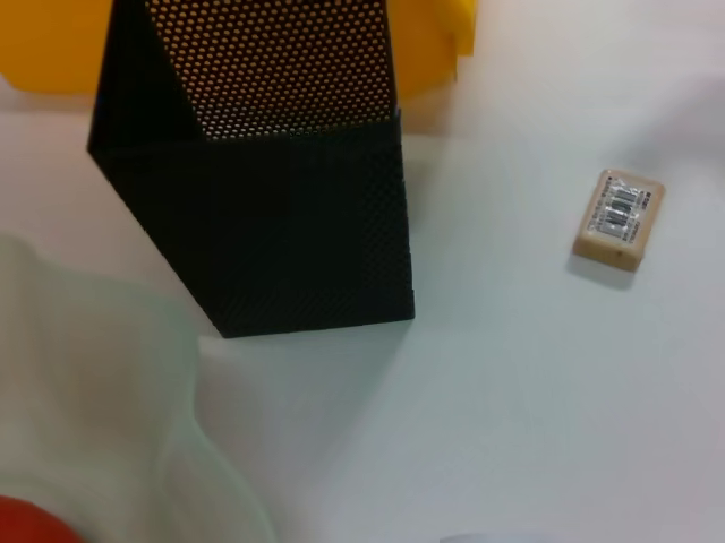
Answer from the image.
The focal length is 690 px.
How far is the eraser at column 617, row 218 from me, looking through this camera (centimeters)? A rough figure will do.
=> 24
